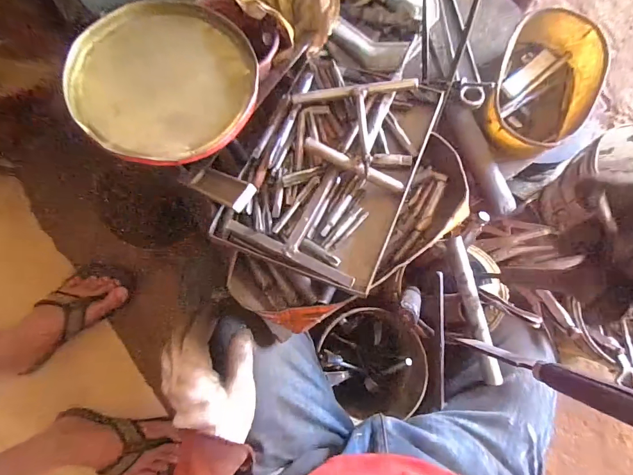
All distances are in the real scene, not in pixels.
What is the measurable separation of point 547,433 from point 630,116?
2.462 feet

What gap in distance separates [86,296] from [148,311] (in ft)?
0.357

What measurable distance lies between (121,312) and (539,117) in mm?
771

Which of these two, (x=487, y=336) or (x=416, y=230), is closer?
(x=416, y=230)

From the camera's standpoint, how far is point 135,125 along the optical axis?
0.383 metres

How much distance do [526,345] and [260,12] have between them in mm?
604

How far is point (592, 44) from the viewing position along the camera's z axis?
1.455 ft

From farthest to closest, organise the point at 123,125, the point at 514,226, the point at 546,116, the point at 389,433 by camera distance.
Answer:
1. the point at 514,226
2. the point at 546,116
3. the point at 389,433
4. the point at 123,125

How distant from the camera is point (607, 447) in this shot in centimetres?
65.7

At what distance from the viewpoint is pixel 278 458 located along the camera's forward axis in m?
0.408

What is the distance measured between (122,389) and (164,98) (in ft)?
1.869

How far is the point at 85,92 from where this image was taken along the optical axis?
38.1cm

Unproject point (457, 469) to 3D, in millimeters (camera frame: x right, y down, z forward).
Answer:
(166, 271, 403)

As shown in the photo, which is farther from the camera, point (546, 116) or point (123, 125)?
point (546, 116)

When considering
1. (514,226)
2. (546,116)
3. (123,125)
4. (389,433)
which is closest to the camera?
(123,125)

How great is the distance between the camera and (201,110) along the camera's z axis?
400mm

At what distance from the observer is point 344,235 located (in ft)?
1.167

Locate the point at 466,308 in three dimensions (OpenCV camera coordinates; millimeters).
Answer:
(224, 105, 519)

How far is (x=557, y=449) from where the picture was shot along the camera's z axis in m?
0.661

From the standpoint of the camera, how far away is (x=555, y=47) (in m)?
0.490

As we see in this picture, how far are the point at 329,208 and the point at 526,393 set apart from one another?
406 mm

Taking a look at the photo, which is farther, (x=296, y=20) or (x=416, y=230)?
(x=296, y=20)

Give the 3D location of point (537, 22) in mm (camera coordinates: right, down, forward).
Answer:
(311, -300, 494)
